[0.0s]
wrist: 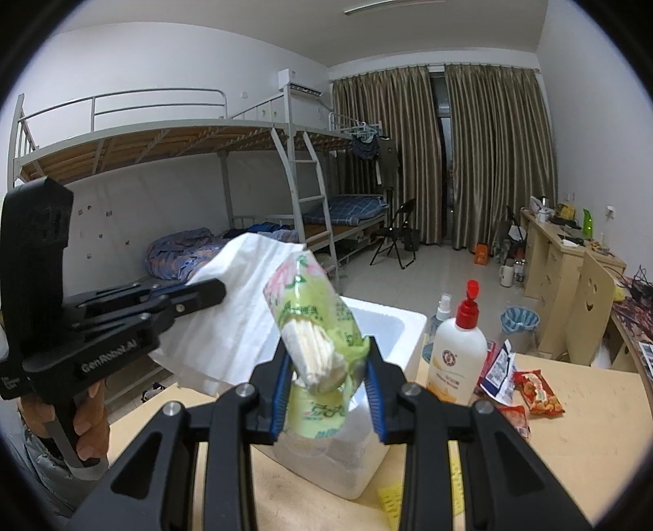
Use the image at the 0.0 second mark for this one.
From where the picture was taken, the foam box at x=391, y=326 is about eleven inches away.
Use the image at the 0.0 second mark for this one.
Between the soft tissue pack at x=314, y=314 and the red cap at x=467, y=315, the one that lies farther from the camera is the red cap.
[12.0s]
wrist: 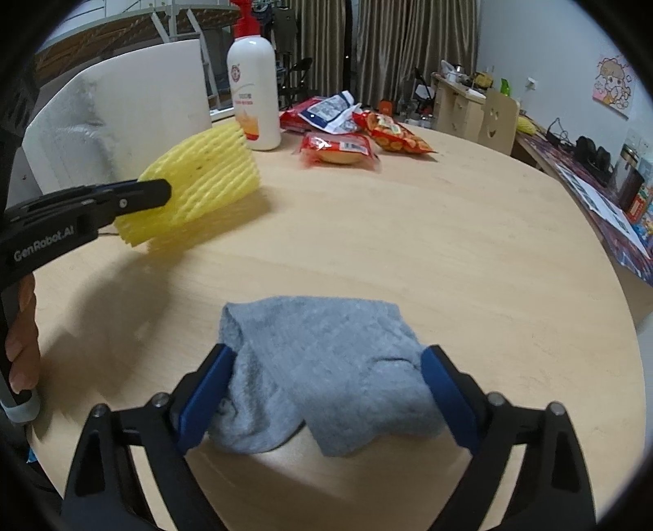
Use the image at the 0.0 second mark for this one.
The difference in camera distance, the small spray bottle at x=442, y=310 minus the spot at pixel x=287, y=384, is eleven inches.
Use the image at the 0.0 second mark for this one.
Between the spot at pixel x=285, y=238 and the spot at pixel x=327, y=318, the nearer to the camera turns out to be the spot at pixel x=327, y=318.
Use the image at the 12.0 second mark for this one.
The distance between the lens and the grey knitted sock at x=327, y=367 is four inches.
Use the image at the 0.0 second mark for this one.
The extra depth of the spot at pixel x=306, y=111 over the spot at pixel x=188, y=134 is sixty-nine inches.
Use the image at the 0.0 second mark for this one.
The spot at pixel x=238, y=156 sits ninety-four inches from the camera.
